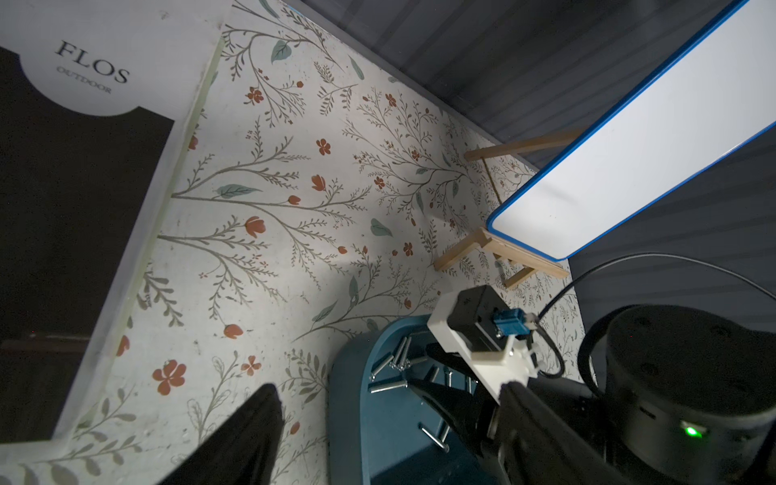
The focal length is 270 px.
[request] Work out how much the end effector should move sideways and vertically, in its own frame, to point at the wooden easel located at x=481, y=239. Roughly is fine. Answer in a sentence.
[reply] To line the gripper up with the wooden easel located at x=481, y=239 in its own frame, it should move 10 centimetres to the right and 4 centimetres down.
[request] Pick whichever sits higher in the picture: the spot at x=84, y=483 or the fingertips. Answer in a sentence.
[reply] In the picture, the fingertips appear higher than the spot at x=84, y=483.
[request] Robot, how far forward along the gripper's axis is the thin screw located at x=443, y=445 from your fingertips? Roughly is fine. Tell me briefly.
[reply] Looks like 10 centimetres.
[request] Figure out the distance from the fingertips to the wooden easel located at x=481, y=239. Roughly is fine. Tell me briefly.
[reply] 22 centimetres from the fingertips.
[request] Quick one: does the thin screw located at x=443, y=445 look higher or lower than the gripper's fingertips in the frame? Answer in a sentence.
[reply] The thin screw located at x=443, y=445 is lower in the frame.
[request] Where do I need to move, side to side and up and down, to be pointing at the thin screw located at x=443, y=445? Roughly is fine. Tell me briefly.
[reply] Approximately 6 centimetres to the right and 21 centimetres down.
